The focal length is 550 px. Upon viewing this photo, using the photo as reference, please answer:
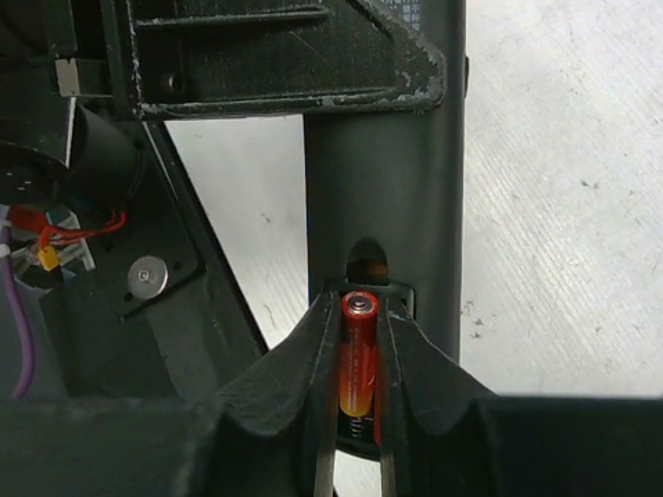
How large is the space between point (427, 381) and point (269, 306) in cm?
26.8

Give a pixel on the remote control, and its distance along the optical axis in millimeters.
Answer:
(383, 174), 150 millimeters

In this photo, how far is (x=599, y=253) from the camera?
0.30 meters

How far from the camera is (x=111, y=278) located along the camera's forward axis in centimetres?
38.0

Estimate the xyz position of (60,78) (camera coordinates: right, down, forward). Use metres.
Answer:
(-0.070, -0.044, 0.144)

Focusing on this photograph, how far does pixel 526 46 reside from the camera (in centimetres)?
33.5

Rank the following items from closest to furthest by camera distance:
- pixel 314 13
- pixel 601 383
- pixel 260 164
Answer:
1. pixel 314 13
2. pixel 601 383
3. pixel 260 164

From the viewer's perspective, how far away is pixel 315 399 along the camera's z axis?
83 mm

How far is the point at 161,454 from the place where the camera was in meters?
0.03

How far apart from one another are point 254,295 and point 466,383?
277mm

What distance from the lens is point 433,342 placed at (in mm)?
154

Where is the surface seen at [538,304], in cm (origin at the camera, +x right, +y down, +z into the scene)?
(11.7, 3.2, 30.0)

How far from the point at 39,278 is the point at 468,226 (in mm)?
302

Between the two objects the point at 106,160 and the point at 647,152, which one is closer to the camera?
the point at 647,152

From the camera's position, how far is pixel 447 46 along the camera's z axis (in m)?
0.14

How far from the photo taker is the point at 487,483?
3.5 centimetres

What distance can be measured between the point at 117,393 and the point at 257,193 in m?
0.16

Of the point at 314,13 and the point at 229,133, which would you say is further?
the point at 229,133

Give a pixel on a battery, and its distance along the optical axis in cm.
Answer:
[358,351], 13.9 cm
